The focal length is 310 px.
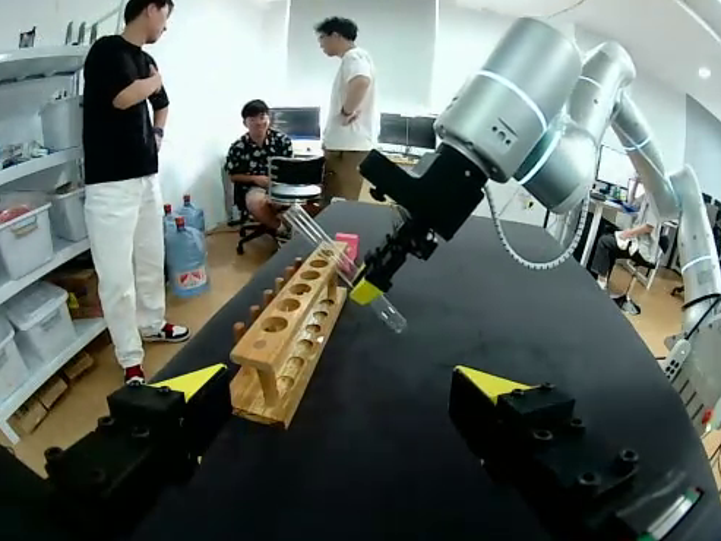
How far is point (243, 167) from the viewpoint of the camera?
83.08 inches

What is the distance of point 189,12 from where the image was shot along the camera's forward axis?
4.713ft

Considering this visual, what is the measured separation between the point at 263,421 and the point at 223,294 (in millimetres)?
1644

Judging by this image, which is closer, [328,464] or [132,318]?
[328,464]

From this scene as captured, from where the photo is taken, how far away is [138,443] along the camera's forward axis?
0.05 meters

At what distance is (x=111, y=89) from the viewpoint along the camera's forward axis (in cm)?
61.0

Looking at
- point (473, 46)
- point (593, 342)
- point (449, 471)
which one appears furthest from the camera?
point (473, 46)

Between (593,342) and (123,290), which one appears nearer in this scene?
(593,342)

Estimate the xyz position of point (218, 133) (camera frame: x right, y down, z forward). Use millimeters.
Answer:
(-1235, -1201, 2313)

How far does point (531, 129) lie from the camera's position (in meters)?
0.23

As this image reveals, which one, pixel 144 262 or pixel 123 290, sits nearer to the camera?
pixel 123 290

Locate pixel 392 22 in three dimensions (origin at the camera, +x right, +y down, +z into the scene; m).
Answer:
(0.338, -2.225, 2.113)

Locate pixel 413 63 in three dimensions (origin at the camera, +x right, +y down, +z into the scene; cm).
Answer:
(50.2, -182.7, 226.9)

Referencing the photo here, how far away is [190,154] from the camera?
2076 mm

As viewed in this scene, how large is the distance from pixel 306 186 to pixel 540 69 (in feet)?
5.04

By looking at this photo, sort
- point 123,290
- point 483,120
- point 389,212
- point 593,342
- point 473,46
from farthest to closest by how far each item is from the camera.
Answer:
point 473,46
point 123,290
point 389,212
point 593,342
point 483,120

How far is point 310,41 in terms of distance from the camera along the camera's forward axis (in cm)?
231.3

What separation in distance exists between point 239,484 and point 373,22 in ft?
10.24

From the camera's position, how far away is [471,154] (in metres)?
0.26

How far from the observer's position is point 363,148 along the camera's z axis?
1614mm

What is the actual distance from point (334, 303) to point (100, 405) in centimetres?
125.5

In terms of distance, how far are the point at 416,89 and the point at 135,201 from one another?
2410mm

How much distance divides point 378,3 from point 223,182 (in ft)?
7.43
